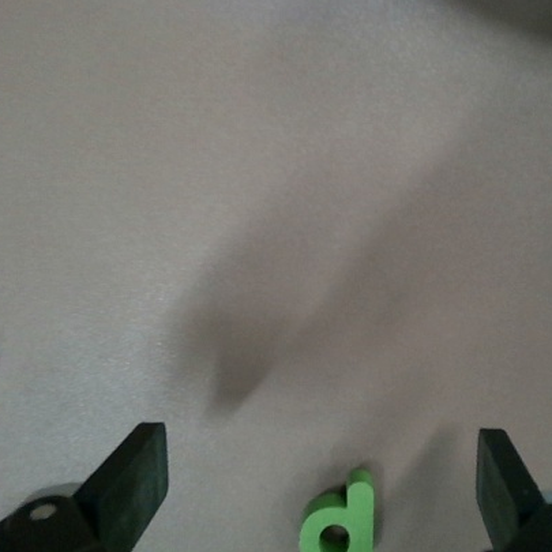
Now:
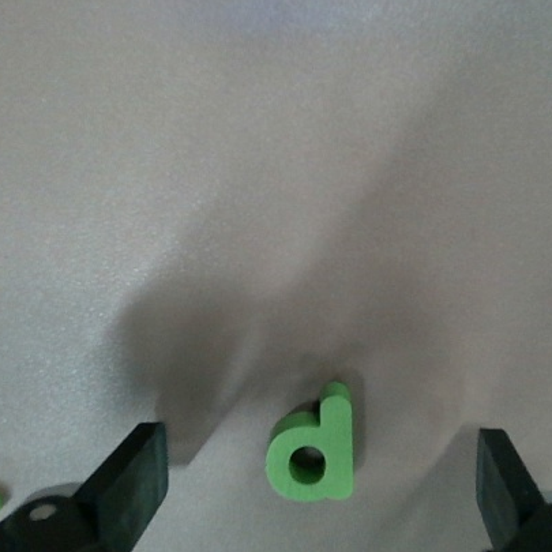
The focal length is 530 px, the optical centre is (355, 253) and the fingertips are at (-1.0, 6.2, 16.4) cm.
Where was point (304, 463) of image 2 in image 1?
[331, 539]
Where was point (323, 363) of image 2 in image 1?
[351, 451]
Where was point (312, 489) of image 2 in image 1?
out of view
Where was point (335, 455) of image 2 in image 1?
[358, 534]
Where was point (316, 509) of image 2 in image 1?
out of view
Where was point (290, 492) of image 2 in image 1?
out of view
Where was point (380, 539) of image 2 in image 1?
out of view
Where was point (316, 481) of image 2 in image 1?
out of view
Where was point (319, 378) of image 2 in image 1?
[347, 464]
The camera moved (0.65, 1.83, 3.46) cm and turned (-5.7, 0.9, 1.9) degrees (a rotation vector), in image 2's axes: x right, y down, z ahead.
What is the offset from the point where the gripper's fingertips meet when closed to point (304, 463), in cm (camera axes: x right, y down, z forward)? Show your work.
Match in image 1: (331, 539)
Lens distortion: small
Corrected for the turn = (331, 539) rotated by (5.7, -0.9, -1.9) degrees = (332, 475)
Shift in x = 332 - 304 = 28 px
Pixels from centre = 332 - 355 = -23 px
Depth = (focal length * move right - pixels from centre * move ahead) / shift = (530 * 0.65 - (-23) * 3.46) / 28 = (344.5 - (-79.58)) / 28 = 424.08 / 28 = 15.1 cm
Right of the camera = (x - centre x) * depth / focal length = (304 - 355) * 15.1 / 530 = -1.5 cm
Down from the camera = (y - centre y) * depth / focal length = (463 - 253) * 15.1 / 530 = 6.0 cm
Offset = (right, down, depth) - fingertips = (-1.5, 6.0, 15.1) - (-1.0, 6.2, 16.4) = (-0.5, -0.2, -1.3) cm
Between the fingers? yes
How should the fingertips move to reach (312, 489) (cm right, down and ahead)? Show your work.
Match in image 1: out of view, so can't triangulate
Estimated depth: about 14.7 cm
Right of the camera = (x - centre x) * depth / focal length = (312 - 355) * 14.7 / 530 = -1.2 cm
Down from the camera = (y - centre y) * depth / focal length = (489 - 253) * 14.7 / 530 = 6.5 cm
Offset = (right, down, depth) - fingertips = (-1.2, 6.5, 14.7) - (-1.0, 6.2, 16.4) = (-0.2, 0.3, -1.7) cm
Between the fingers? yes
